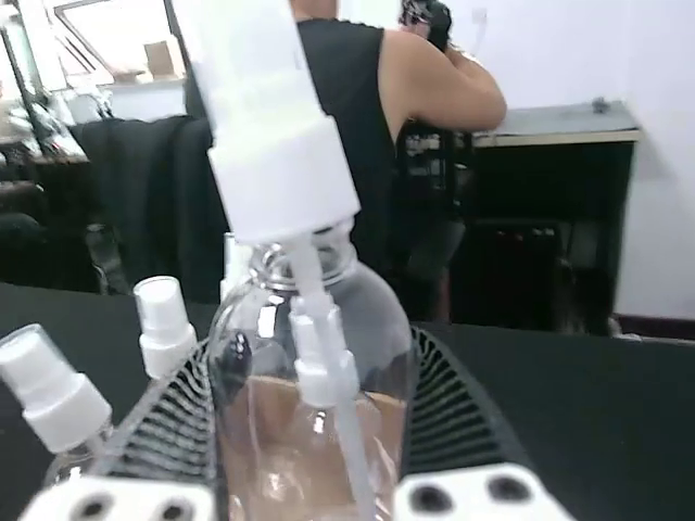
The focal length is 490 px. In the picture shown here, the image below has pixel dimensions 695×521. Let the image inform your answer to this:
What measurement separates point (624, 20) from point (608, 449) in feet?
5.206

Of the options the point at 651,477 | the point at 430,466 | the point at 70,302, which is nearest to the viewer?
the point at 430,466

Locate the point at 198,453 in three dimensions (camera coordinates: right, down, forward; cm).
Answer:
(-2.5, 3.5, 8.8)

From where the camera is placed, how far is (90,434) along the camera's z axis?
6.96 inches

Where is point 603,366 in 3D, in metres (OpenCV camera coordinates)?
(0.170, 0.071, 0.321)

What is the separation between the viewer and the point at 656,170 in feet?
4.830

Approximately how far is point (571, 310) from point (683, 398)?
1513mm

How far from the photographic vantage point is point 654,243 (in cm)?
154.6

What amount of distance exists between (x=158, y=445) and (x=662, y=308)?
185.1cm

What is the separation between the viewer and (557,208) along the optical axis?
1633 mm

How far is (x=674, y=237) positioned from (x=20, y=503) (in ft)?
5.631

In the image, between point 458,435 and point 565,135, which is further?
point 565,135

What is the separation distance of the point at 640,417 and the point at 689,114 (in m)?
1.430

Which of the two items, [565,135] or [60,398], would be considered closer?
[60,398]

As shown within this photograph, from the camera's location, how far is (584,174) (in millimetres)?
1547

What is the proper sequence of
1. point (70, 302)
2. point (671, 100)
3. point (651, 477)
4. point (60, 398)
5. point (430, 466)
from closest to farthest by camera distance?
1. point (430, 466)
2. point (60, 398)
3. point (651, 477)
4. point (70, 302)
5. point (671, 100)

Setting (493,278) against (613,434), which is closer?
(613,434)

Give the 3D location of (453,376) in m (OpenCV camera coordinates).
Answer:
(0.023, 0.025, 0.102)

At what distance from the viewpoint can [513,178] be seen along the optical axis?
63.26 inches

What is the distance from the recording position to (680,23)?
1.311 m

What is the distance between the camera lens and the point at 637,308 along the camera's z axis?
1647 mm

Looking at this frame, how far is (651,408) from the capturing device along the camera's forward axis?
284mm

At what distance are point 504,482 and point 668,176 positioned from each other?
1684 millimetres
